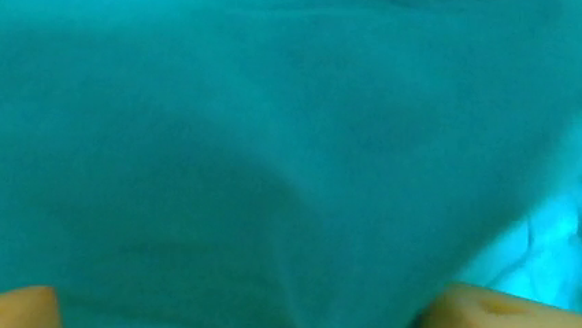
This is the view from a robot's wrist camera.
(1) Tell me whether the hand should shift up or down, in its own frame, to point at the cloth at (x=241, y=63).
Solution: Go up.
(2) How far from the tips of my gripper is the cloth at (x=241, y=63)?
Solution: About 4.5cm straight-line.
